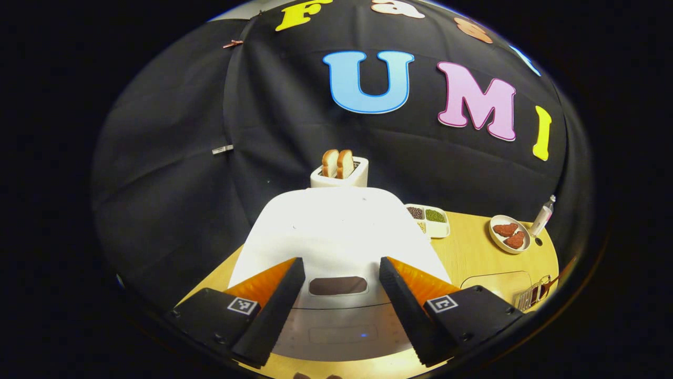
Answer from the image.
Taking depth into account, what's the distance between the surface at x=365, y=87 and the surface at x=456, y=206?
A. 32.2 centimetres
B. 8.5 centimetres
C. 62.6 centimetres
D. 16.5 centimetres
C
In this picture, how far from the camera is the surface at x=469, y=256?
A. 32.9 centimetres
B. 16.1 centimetres
C. 23.0 centimetres
A
How far is it from the surface at x=469, y=256 over to the surface at x=293, y=129?
A. 39.1 centimetres
B. 19.4 centimetres
C. 79.0 centimetres
D. 9.6 centimetres
C
